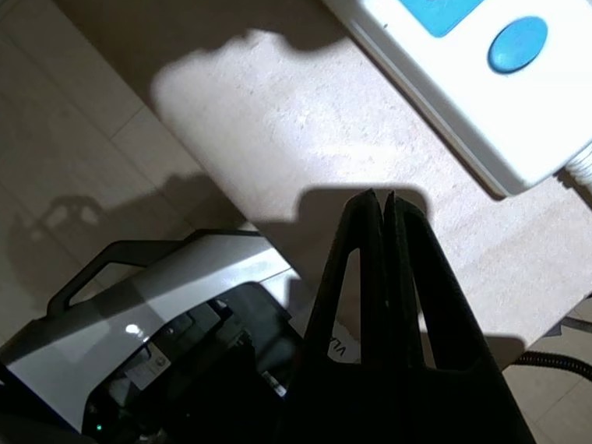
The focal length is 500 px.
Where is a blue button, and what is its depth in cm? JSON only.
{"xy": [518, 43], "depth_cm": 15.5}
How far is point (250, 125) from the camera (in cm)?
19.0
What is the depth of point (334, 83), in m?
0.187
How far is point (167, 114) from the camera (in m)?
0.194
